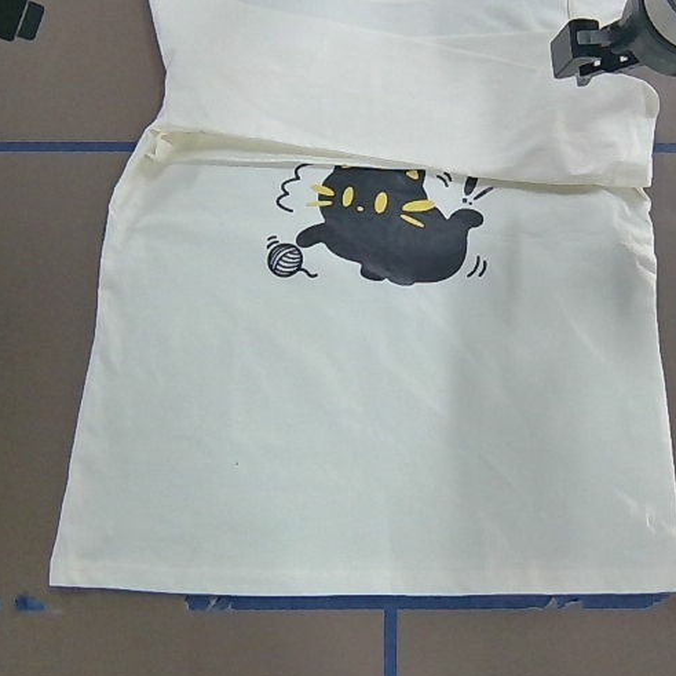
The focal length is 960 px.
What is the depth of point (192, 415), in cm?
80.5
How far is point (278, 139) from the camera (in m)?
0.890
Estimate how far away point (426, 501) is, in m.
0.785
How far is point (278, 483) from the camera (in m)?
0.788
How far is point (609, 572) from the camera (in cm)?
76.5
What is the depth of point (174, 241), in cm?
86.1
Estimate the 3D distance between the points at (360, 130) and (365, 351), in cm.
21.2
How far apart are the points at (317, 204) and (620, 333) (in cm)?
29.3
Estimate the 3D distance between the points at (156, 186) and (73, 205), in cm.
7.5
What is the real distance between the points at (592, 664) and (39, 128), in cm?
67.2
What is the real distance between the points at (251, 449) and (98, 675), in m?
0.202
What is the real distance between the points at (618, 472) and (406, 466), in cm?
17.5
